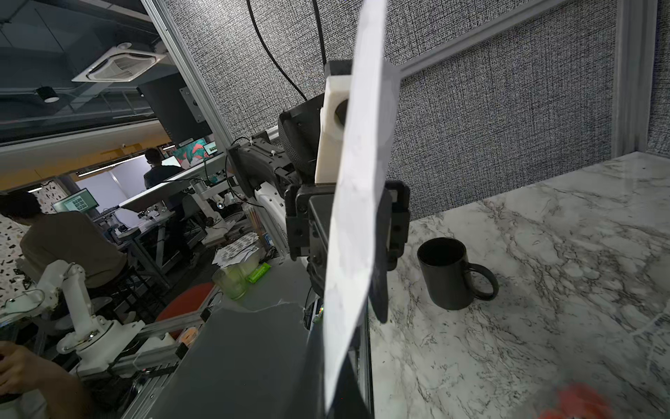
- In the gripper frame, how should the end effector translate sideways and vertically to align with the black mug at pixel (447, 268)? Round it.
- The alignment correction needed for the black mug at pixel (447, 268) in the gripper's frame is 21 cm right and 19 cm down.
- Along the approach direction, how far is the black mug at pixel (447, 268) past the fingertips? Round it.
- The black mug at pixel (447, 268) is 26 cm ahead.
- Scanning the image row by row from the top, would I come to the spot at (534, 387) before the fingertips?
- No.
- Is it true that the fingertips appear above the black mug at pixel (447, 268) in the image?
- No.
